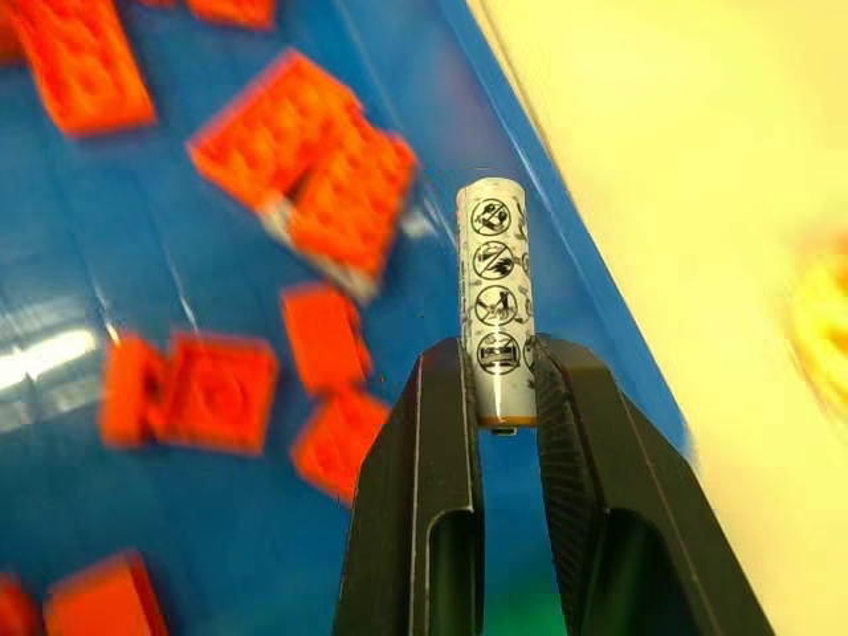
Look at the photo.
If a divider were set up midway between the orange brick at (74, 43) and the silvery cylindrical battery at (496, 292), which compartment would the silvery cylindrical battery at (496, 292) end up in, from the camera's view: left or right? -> Right
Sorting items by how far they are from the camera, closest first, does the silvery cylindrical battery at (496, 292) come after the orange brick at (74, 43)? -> No
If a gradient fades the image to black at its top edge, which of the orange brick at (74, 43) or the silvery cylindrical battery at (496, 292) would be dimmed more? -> The orange brick
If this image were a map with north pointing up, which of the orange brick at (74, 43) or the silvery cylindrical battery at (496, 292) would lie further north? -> The orange brick
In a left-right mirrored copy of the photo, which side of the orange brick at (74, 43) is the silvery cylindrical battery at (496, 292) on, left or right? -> Left
